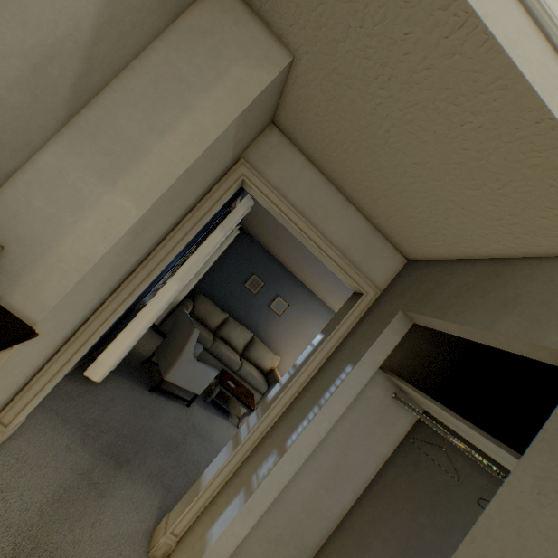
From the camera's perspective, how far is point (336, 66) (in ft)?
3.73

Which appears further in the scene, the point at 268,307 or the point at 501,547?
the point at 268,307

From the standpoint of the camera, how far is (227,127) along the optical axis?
3.97ft

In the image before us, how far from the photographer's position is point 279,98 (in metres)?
1.55

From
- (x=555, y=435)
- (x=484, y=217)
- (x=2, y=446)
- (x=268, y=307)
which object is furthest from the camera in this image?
(x=268, y=307)

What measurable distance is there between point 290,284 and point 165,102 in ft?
17.8

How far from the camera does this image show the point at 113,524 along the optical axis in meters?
1.78

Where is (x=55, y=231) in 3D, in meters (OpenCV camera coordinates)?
(-0.85, -0.18, 1.11)

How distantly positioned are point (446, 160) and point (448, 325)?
29.2 inches

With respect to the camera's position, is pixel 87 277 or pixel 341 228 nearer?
pixel 87 277

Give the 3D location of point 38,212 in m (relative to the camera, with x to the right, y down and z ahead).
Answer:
(-0.91, -0.25, 1.10)

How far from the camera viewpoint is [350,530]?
70.3 inches

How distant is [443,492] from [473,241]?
1315 mm

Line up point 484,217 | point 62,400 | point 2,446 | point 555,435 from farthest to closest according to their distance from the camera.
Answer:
point 62,400 > point 2,446 > point 484,217 > point 555,435

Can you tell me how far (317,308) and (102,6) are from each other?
20.0 feet

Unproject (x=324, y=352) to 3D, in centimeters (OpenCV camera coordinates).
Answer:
(30, 49, 194)

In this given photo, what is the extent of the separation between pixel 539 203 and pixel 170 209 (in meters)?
1.51

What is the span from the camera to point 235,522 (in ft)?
5.17

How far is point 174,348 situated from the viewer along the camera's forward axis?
351 cm

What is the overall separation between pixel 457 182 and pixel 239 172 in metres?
1.18

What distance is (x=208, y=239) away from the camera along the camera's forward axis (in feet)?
8.94

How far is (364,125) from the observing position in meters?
1.29

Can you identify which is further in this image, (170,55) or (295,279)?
(295,279)
